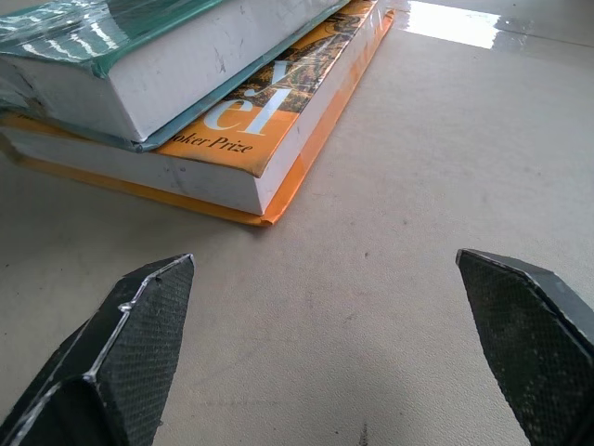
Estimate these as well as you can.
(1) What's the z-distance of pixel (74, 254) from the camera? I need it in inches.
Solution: Around 6.0 inches
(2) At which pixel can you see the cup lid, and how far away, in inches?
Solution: This photo doesn't show any cup lid.
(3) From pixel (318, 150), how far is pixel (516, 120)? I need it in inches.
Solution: Around 4.2 inches
